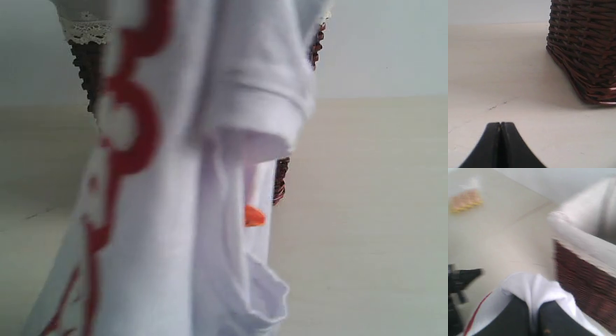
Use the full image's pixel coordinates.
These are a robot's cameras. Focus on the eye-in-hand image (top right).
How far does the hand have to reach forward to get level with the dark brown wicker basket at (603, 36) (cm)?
About 23.7 centimetres
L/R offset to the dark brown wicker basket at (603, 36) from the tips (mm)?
Right 151 millimetres
